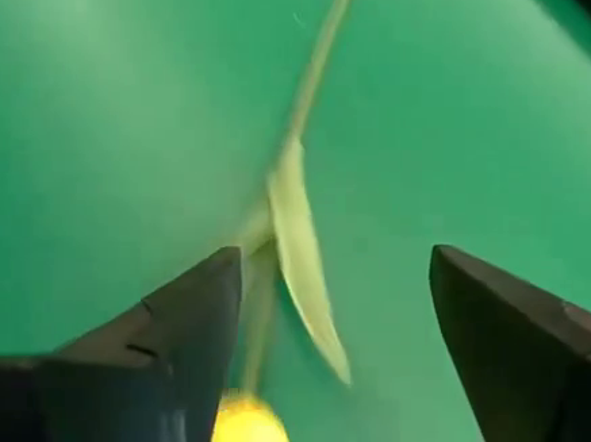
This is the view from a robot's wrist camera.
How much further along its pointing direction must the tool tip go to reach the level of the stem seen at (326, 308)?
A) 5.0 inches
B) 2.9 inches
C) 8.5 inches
B) 2.9 inches
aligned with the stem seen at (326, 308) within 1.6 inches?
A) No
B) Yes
A) No
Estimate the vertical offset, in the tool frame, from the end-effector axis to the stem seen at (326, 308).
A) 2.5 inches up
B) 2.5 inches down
B) 2.5 inches down
